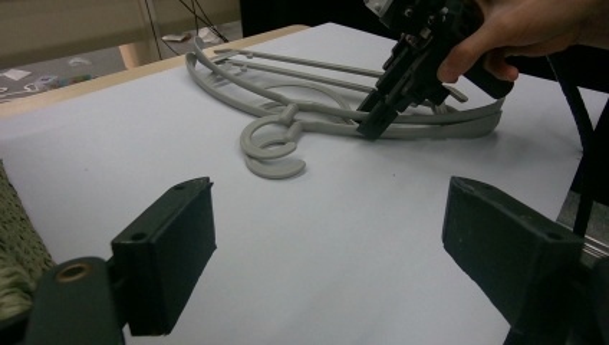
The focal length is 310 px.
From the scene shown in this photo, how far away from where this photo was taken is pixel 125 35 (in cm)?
146.8

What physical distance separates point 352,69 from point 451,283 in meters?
0.334

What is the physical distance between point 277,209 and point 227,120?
15.5cm

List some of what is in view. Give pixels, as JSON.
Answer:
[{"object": "hangers", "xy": [287, 108]}]

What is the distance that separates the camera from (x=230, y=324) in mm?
189

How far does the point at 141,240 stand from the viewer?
2.55 inches

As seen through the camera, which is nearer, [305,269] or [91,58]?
[305,269]

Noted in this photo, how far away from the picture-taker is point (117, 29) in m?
1.432

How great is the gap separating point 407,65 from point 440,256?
0.616ft

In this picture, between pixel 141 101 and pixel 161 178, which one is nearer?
pixel 161 178

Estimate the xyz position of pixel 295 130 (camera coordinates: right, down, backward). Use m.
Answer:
(-0.010, -0.045, -0.335)

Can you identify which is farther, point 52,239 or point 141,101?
point 141,101

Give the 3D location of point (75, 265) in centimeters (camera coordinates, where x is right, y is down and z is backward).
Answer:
(-4.7, 1.9, -6.3)

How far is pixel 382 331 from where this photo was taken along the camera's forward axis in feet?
0.624

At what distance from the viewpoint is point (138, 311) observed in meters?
0.069

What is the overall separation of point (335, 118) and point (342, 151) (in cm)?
5.9

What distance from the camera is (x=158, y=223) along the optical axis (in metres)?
0.071

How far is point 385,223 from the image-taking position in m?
0.256
